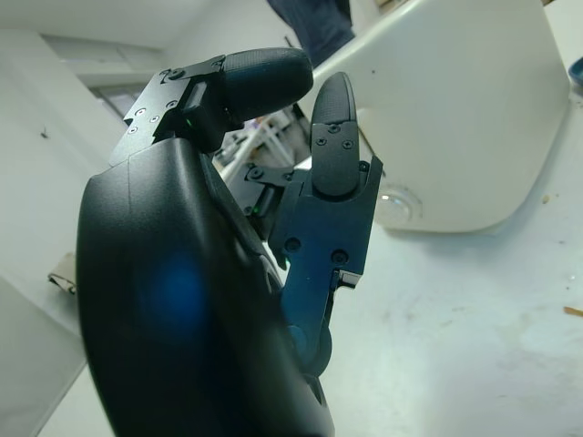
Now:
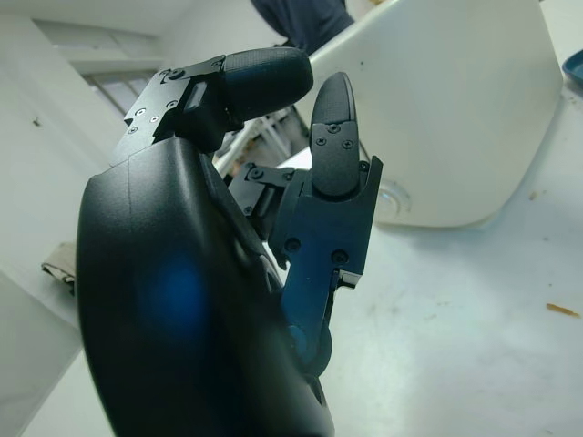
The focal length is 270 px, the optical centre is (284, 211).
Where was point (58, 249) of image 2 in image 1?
[65, 259]
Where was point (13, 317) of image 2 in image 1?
[18, 327]
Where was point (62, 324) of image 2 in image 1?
[67, 335]
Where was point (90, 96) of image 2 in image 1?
[97, 108]
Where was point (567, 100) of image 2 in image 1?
[575, 104]
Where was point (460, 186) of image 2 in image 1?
[472, 191]
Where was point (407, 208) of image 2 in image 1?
[419, 213]
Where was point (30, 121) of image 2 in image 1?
[37, 133]
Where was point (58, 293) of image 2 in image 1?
[64, 304]
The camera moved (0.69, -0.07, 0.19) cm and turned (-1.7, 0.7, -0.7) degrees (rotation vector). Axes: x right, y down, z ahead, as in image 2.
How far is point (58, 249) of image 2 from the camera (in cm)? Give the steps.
In image 1: (65, 259)
Lens distortion: small
With the camera's turn undone = (65, 259) rotated by (1.7, -0.7, 0.7) degrees = (60, 249)
Parallax in x = 60 - 58 = 2 px, too small to triangulate
Depth ≈ 215.2 cm
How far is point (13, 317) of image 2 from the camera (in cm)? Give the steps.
In image 1: (18, 327)
Lens distortion: too large to triangulate
Depth ≈ 187.6 cm
